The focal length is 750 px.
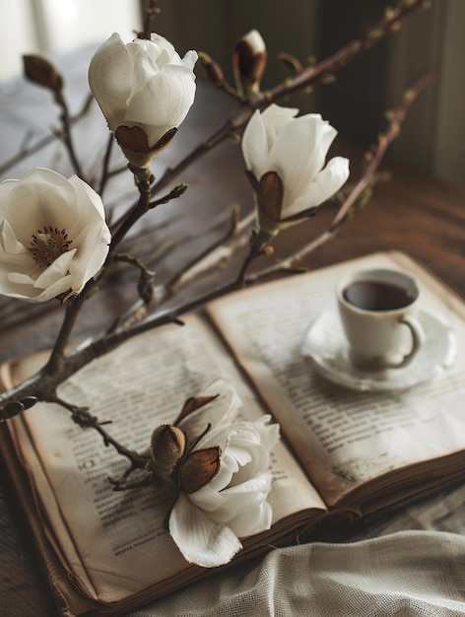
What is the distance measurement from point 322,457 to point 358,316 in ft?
0.50

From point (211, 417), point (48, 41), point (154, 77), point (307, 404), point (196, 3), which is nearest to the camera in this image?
point (154, 77)

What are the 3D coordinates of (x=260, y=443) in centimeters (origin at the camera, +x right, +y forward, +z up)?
(2, 60, -11)

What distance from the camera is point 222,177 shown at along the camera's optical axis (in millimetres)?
1220

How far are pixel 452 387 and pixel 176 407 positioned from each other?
0.29m

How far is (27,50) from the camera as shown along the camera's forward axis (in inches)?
107

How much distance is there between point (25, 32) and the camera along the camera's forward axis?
2.63 meters

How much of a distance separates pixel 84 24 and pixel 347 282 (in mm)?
2142

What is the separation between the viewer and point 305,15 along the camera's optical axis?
5.64 feet

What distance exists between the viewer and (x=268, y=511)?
0.59 meters

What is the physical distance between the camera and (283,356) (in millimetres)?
847

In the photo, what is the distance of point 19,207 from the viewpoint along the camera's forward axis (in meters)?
0.51

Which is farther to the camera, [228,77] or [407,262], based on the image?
[228,77]

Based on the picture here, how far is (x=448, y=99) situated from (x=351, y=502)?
3.15 ft

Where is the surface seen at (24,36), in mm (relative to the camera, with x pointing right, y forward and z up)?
(-736, 2645, 958)

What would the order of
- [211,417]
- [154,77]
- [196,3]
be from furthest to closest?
[196,3] > [211,417] > [154,77]

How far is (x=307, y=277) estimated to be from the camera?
3.18ft

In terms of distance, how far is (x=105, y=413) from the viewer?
78cm

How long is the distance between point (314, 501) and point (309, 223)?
524 millimetres

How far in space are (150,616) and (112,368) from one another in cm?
31

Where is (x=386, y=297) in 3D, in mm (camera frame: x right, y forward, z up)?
(167, 811, 12)

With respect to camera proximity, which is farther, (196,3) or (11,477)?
(196,3)

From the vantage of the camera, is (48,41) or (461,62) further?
(48,41)
